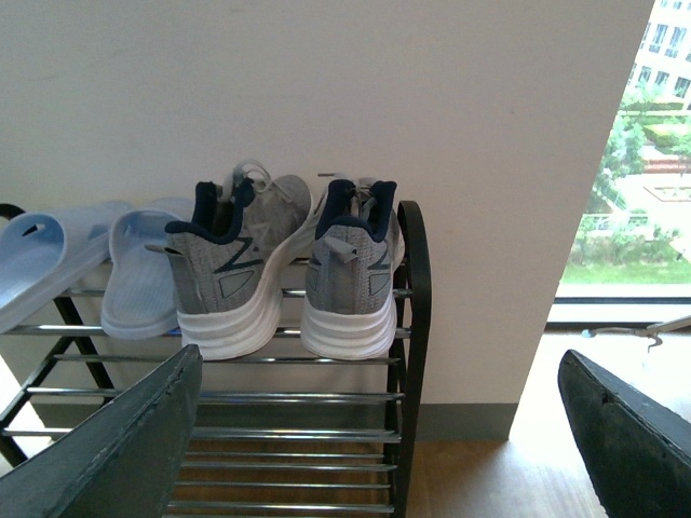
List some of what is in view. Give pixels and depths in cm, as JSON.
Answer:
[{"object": "sneakers", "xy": [232, 270], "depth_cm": 33.5}]

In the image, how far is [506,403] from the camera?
0.763 m

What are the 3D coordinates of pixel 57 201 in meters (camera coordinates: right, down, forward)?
(-0.353, -0.077, 0.523)

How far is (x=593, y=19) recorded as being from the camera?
1.394 ft

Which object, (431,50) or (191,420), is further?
(431,50)

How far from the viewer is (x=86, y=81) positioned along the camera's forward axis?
0.452m

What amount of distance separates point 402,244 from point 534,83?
0.227 meters

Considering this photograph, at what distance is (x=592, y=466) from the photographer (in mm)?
88

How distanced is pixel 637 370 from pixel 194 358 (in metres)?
1.146

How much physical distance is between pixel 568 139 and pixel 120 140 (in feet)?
1.678

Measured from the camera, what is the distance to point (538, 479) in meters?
0.767

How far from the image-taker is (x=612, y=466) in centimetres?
8.0

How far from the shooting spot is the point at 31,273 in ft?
1.274

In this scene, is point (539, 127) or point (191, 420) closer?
point (191, 420)

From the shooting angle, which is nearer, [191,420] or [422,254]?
[191,420]

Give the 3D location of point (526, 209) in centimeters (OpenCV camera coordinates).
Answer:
(22.6, -6.8, 53.6)

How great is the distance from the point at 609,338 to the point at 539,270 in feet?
2.080

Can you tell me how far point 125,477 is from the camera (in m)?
0.070
